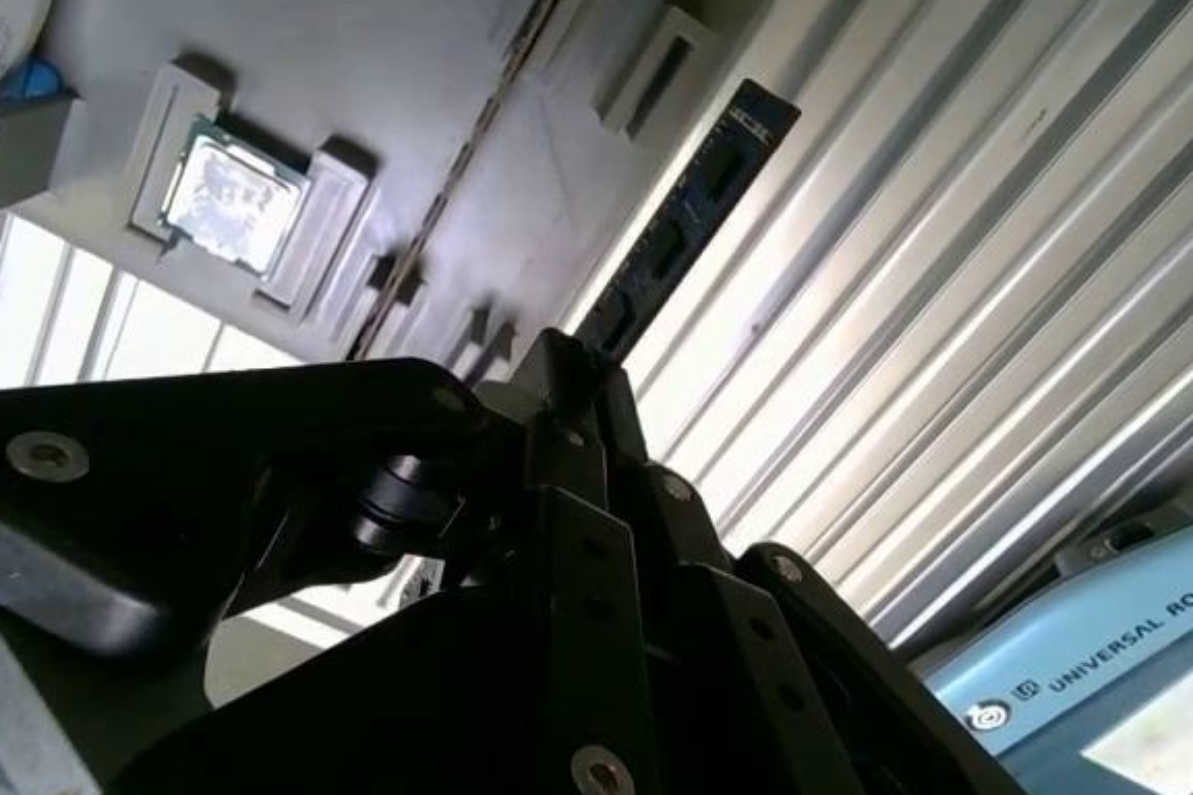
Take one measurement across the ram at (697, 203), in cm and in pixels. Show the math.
Actual size ≈ 5.2 cm
Endpoints: (594, 349), (774, 95)
Apparent size = √((774 − 594)² + (349 − 95)²) = 311 px
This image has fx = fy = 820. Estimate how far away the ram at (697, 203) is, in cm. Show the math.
Distance = focal length × actual size ÷ apparent size = 820 × 5.2 ÷ 311 = 13.7 cm
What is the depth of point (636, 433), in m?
0.138
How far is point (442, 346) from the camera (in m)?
0.278
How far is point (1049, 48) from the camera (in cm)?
23.5
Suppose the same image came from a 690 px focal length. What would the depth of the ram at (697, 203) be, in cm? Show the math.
Distance = focal length × actual size ÷ apparent size = 690 × 5.2 ÷ 311 = 11.5 cm
